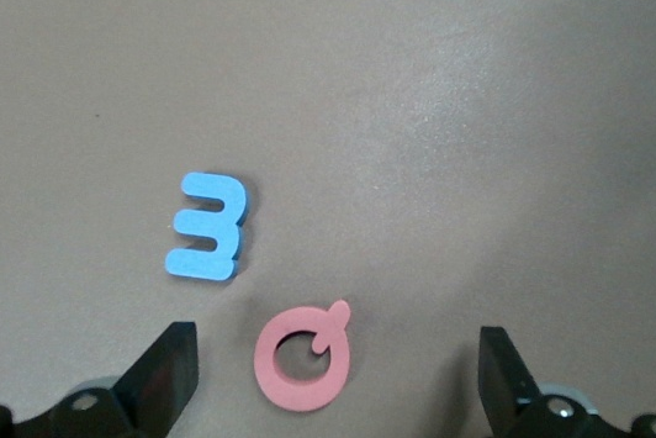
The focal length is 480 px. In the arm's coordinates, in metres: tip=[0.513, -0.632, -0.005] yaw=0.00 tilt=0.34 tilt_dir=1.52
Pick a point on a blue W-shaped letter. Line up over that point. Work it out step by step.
Blue W-shaped letter: at (215, 265)
Going straight down, the gripper lands at: (338, 350)
Offset right in the picture ~ -0.042 m
Offset up in the picture ~ 0.029 m
Picture right, in the arm's axes = (cos(yaw), sin(yaw)) = (cos(0.00), sin(0.00)) = (1.000, 0.000)
Picture up, in the arm's axes = (-sin(yaw), cos(yaw)) = (0.000, 1.000)
Move = offset right * picture right + offset up * picture up = -0.042 * (1.000, 0.000) + 0.029 * (0.000, 1.000) = (-0.042, 0.029) m
Target = tip + move = (0.513, -0.632) + (-0.042, 0.029) = (0.471, -0.603) m
Distance to move = sqrt((-0.042)**2 + 0.029**2) = 0.051 m
Lined up to begin with (within 0.02 m)? 0.051 >= 0.02, so no
